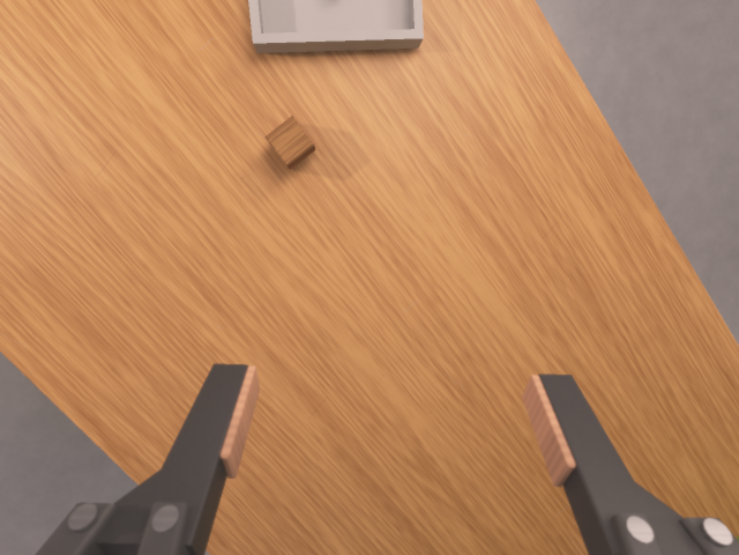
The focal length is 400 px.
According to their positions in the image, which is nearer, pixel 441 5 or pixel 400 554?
pixel 441 5

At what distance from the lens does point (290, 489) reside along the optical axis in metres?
0.357

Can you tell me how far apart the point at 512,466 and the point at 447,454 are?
0.210 feet

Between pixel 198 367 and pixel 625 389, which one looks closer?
pixel 198 367

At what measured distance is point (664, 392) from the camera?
0.378m

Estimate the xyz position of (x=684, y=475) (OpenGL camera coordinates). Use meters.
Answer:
(0.309, -0.194, -0.394)

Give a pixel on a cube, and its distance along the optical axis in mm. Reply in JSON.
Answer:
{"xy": [290, 142], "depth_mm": 288}

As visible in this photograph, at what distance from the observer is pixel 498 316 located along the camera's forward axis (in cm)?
35.0

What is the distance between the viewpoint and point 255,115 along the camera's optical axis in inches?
12.07

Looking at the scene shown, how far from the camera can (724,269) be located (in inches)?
53.29

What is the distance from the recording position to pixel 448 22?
1.016ft

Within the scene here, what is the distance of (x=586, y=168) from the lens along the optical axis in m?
0.337

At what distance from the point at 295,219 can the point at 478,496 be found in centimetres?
30.4

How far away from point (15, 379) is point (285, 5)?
1424mm

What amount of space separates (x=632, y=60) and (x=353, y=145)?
1331 mm

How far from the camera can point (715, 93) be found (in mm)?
1257

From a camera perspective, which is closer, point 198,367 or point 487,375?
point 198,367

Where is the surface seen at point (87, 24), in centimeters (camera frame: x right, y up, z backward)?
(-20.2, 18.0, -28.7)
